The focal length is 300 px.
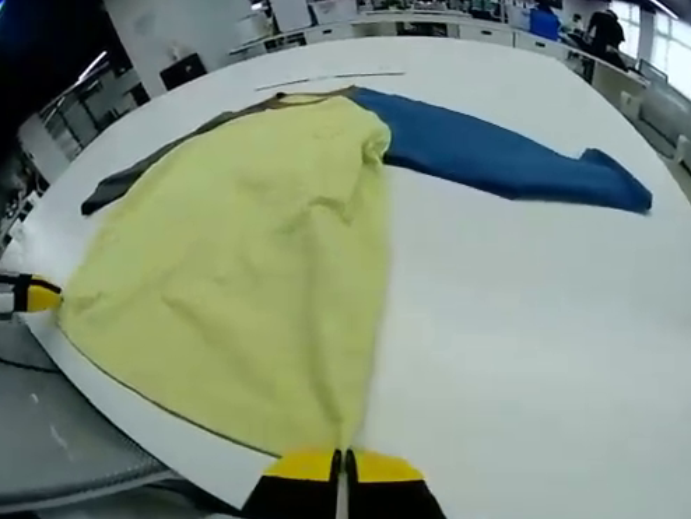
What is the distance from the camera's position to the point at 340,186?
0.698 ft

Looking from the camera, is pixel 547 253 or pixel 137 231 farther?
pixel 137 231

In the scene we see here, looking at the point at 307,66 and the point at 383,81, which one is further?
the point at 307,66

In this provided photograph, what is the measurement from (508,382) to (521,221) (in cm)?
11.6

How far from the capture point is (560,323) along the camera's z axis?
12.9cm

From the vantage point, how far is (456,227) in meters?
0.184

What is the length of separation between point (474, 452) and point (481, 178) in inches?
7.62

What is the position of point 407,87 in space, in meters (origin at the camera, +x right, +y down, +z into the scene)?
(0.091, -0.260, 0.380)

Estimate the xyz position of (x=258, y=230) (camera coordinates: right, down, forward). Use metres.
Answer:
(-0.064, -0.023, 0.210)

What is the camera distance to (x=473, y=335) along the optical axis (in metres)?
0.135

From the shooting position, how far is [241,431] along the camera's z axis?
0.122m

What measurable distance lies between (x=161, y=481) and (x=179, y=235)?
0.197 metres

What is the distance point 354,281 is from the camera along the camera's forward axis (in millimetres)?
162

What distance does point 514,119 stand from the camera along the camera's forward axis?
0.944ft

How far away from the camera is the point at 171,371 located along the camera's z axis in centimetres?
15.0

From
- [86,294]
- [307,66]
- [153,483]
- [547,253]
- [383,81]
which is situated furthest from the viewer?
[307,66]

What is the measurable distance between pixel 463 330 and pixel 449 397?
1.40 inches

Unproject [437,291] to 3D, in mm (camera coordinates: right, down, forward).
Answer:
(50, 17, 155)

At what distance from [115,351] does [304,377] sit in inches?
6.34

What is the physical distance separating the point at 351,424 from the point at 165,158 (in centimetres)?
41.2

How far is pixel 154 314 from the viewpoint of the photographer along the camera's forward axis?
18.1cm

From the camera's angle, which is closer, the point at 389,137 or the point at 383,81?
the point at 389,137

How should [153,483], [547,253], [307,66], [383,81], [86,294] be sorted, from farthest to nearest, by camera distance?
1. [307,66]
2. [383,81]
3. [86,294]
4. [547,253]
5. [153,483]
